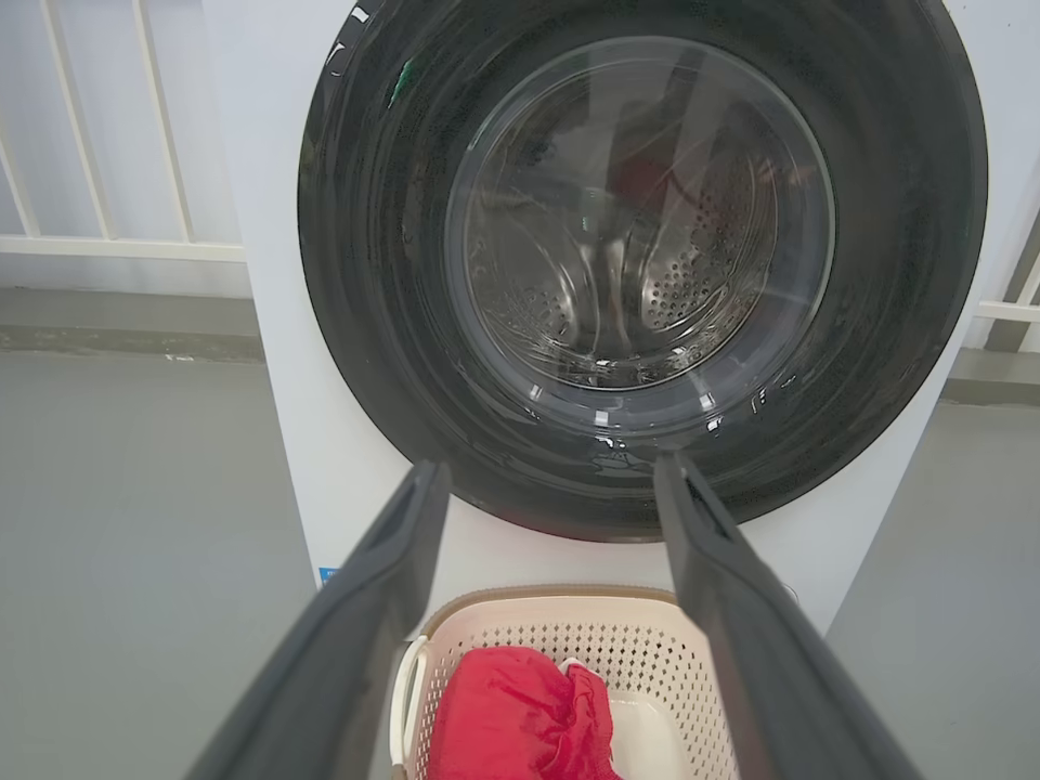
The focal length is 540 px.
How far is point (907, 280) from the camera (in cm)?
36.1
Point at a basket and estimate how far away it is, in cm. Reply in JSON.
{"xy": [609, 626], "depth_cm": 52.5}
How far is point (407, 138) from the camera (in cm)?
32.7
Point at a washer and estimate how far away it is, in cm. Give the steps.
Location: (624, 218)
Edge pixels: (258, 315), (969, 315)
Size in the image = 969 - 258 = 711 px
Real size ~ 50.5 cm
Depth = focal length * real size / size in the image = 540 * 50.5 / 711 = 38.4 cm
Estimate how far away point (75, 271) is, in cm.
115.7
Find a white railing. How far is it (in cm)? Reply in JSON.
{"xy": [2, 245], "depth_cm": 104.2}
